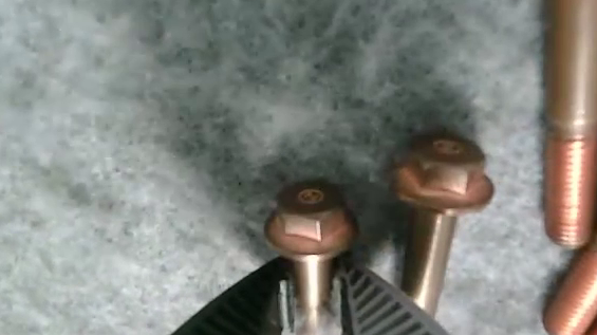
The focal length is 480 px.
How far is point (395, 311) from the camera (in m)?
0.101
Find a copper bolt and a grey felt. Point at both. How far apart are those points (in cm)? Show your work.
Copper bolt: pixel (440, 179), depth ≈ 9.3 cm
Grey felt: pixel (159, 84), depth ≈ 10.3 cm
Offset across the image ≈ 6.2 cm
Depth offset = 10.3 - 9.3 = 1.0 cm
Distance = √(offset across the image² + depth offset²) = √(6.2² + 1.0²) = 6.3 cm
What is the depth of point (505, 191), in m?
0.107
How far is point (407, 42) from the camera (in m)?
0.094
